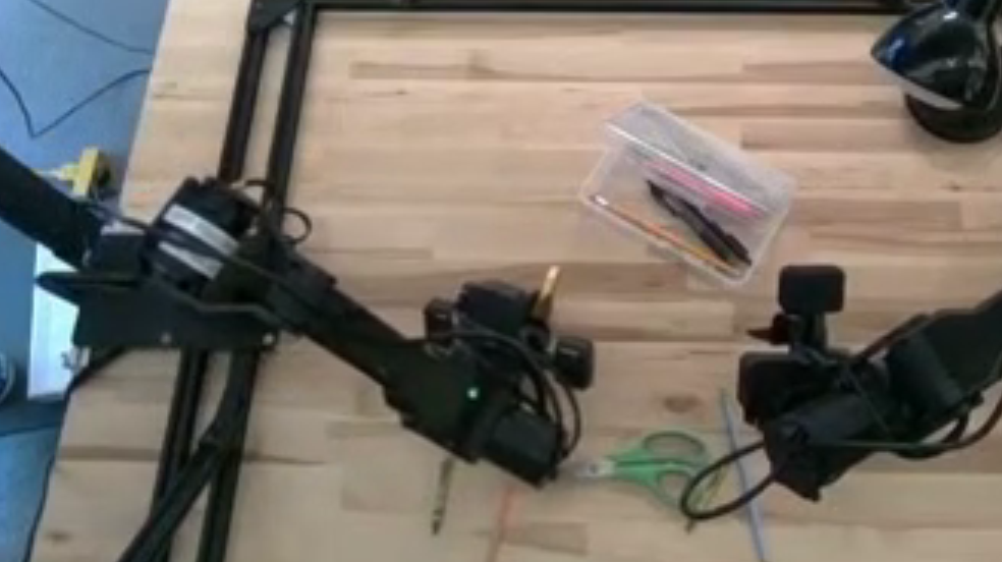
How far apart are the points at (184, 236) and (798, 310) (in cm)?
48.1
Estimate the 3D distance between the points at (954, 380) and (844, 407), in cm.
8.5
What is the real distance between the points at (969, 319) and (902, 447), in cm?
10.6
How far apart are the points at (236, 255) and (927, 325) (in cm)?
49.2
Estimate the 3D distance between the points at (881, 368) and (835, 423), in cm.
8.6
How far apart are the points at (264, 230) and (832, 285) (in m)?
0.462
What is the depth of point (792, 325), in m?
0.837
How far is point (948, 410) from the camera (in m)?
0.681
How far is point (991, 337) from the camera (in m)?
0.681
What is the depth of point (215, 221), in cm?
67.7
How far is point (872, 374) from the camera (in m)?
0.724
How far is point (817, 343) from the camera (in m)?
0.840
